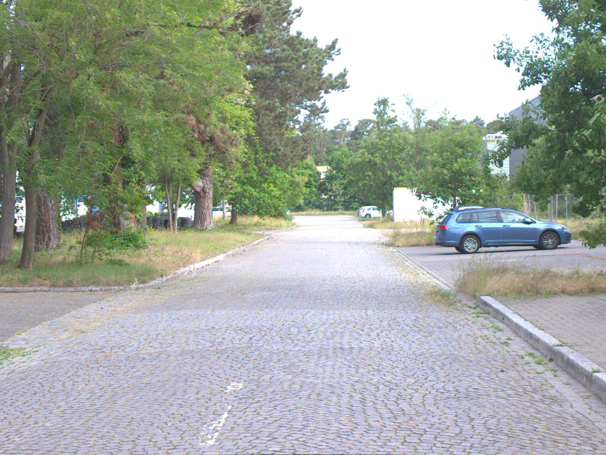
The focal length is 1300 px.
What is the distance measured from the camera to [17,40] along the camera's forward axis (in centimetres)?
2474

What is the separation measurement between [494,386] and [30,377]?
4.38m

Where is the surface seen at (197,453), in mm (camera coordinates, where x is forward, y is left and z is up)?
(7941, 644, -1371)

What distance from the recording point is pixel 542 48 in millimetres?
22127

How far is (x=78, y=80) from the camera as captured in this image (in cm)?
2466

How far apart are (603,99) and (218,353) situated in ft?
37.0

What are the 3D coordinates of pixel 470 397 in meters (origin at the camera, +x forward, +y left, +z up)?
(10.78, -1.39, -1.40)

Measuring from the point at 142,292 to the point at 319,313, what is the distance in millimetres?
7760

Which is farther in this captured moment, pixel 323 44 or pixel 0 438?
pixel 323 44

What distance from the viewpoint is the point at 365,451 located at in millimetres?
8037

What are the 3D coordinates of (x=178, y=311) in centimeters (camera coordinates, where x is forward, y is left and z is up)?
(1942, 186, -125)

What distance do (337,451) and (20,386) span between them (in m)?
4.60

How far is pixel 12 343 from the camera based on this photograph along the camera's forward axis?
1604cm

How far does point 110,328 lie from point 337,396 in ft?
23.4

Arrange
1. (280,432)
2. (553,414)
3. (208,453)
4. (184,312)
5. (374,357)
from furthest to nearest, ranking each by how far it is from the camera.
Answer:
(184,312), (374,357), (553,414), (280,432), (208,453)

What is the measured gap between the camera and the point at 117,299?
75.7 ft

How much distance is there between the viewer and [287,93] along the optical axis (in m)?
58.6

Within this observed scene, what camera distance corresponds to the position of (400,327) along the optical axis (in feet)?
54.9

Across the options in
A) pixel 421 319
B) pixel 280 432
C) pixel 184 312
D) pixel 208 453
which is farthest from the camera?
pixel 184 312

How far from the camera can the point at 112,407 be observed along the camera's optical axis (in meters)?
10.1

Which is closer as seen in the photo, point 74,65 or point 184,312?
point 184,312

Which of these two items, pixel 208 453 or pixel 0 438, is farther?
pixel 0 438

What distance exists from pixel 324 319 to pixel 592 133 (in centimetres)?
627
